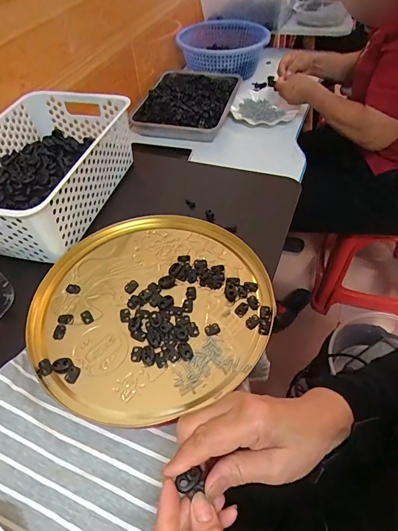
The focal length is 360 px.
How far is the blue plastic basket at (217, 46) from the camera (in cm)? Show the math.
Edge pixels: (175, 38), (262, 53)
Actual span ~ 27.7 cm
Apparent span = sqrt((262 - 175)**2 + (53 - 38)**2) = 88 px
Depth = focal length * actual span / apparent span = 360 * 27.7 / 88 = 113.3 cm
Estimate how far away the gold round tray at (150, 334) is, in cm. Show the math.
Edge pixels: (25, 325), (273, 323)
Actual span ~ 31.3 cm
Apparent span = sqrt((273 - 25)**2 + (325 - 323)**2) = 248 px
Depth = focal length * actual span / apparent span = 360 * 31.3 / 248 = 45.4 cm
